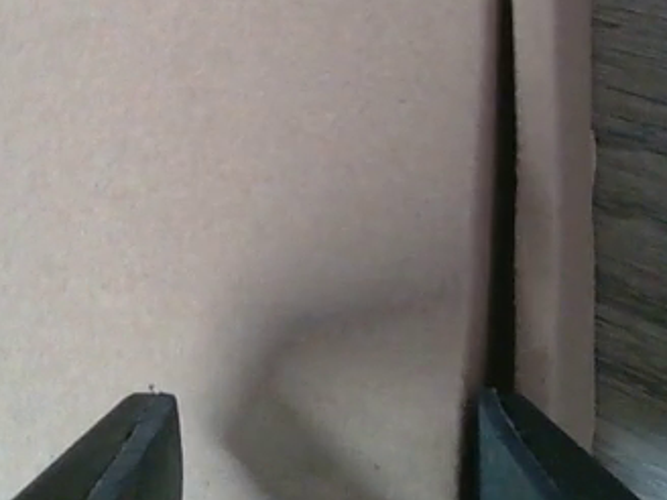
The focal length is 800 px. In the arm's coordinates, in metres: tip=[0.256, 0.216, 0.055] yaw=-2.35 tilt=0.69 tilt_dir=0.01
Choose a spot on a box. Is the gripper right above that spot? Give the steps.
Box: at (216, 125)
Spot straight below the gripper: (326, 440)
Offset right in the image: about -0.018 m
Offset up in the image: about 0.038 m
Image right, in the arm's axes = (cos(yaw), sin(yaw)) = (cos(-2.35), sin(-2.35)) = (-0.703, -0.711)
Image up, in the arm's axes = (-sin(yaw), cos(yaw)) = (0.711, -0.703)
Move = offset right * image right + offset up * image up = -0.018 * (-0.703, -0.711) + 0.038 * (0.711, -0.703) = (0.040, -0.014) m
Target = tip + move = (0.256, 0.216) + (0.040, -0.014) = (0.296, 0.202) m
Length of the move = sqrt(0.040^2 + (-0.014)^2) = 0.042 m
Lined up (within 0.02 m)? 0.042 >= 0.02, so no
